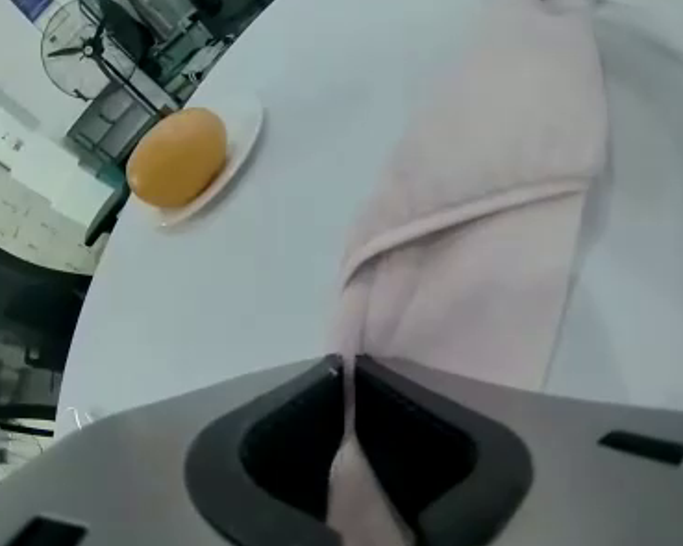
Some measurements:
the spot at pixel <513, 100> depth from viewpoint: 12cm
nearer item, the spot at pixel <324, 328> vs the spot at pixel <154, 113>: The spot at pixel <324, 328>
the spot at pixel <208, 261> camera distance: 19cm
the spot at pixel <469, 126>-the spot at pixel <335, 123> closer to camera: The spot at pixel <469, 126>
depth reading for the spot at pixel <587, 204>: 11cm
